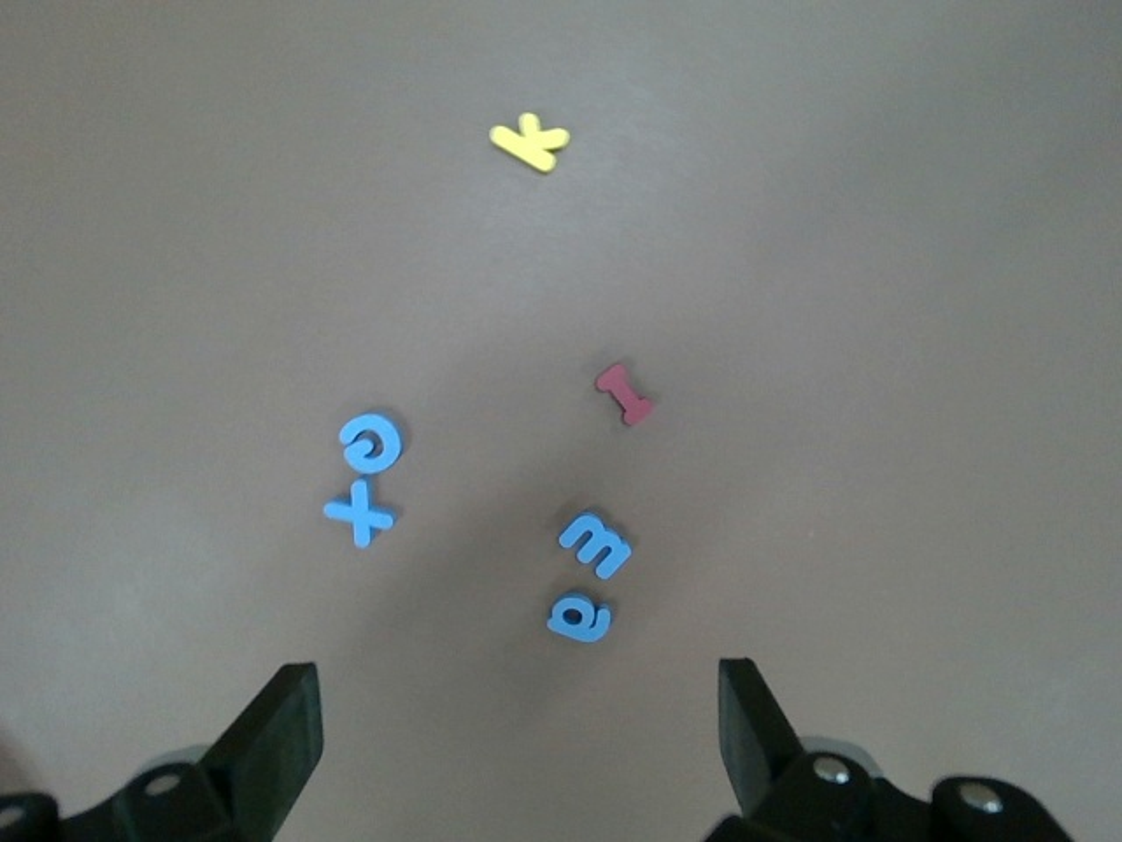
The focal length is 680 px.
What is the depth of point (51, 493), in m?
0.368
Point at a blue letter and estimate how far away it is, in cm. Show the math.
Pixel: (605, 542)
Endpoints: (571, 525), (620, 565)
Size in pixels = √((620 - 571)² + (565 - 525)²) = 63 px
Physical size ≈ 3.6 cm
Distance = focal length × physical size / size in pixels = 680 × 3.6 / 63 = 38.9 cm
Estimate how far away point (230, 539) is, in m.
0.376
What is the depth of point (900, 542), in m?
0.386
